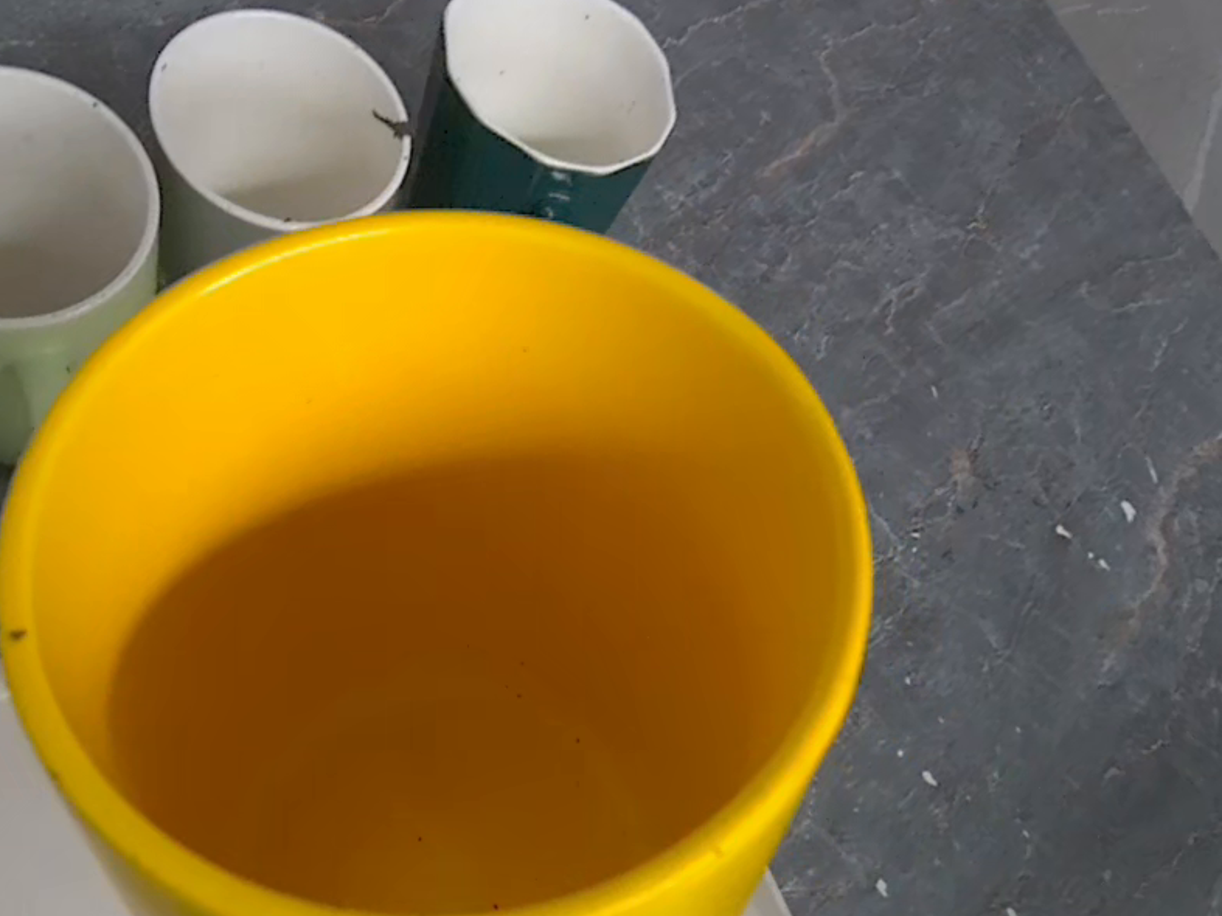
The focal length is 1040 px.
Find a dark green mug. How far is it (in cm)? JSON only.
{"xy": [553, 73], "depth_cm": 38.6}
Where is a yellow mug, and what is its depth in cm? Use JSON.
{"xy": [315, 437], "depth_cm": 12.8}
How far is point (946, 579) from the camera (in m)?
0.47
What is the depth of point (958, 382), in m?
0.52
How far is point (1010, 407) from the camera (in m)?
0.52
